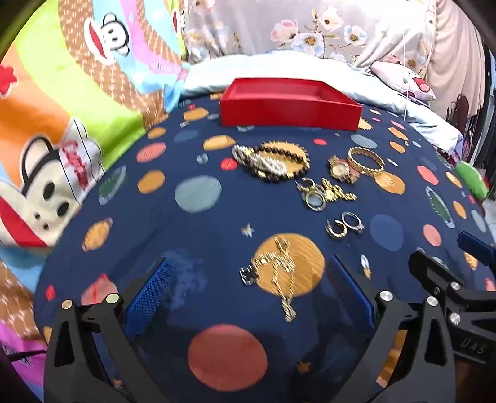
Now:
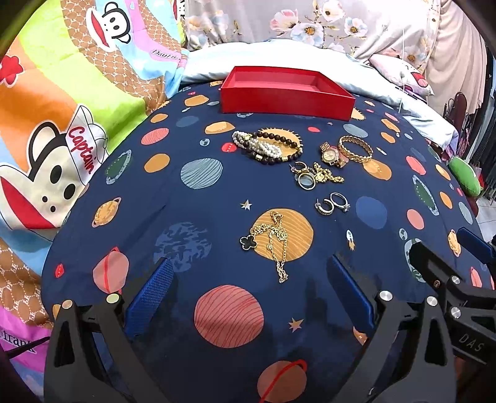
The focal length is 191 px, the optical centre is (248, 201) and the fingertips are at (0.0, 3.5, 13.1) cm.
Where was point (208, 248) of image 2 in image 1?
[203, 281]
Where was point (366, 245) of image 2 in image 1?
[383, 270]
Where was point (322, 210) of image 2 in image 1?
[334, 234]
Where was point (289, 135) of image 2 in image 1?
[294, 149]
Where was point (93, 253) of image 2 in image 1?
[82, 279]
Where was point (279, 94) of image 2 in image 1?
[282, 105]
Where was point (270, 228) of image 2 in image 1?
[275, 257]
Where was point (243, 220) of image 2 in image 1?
[244, 249]
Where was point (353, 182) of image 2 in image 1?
[366, 199]
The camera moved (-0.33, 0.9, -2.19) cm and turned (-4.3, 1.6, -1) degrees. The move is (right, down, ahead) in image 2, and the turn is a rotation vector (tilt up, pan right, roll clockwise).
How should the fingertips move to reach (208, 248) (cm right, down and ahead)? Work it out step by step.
Match in image 1: (203, 281)
Lens distortion: too large to triangulate
Depth by eye ≈ 15.1 cm
Right of the camera ≈ -3.3 cm
Down from the camera ≈ 3.8 cm
Offset = (right, down, depth) - fingertips = (-3.3, 3.8, 15.1) - (0.0, 3.5, 13.1) = (-3.3, 0.3, 2.0) cm
Between the fingers? no
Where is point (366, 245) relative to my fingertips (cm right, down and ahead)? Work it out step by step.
Match in image 1: (383, 270)
Lens distortion: too large to triangulate
Depth by eye ≈ 15.0 cm
Right of the camera ≈ 11.0 cm
Down from the camera ≈ 4.1 cm
Offset = (right, down, depth) - fingertips = (11.0, 4.1, 15.0) - (0.0, 3.5, 13.1) = (11.0, 0.6, 1.9) cm
Between the fingers? no
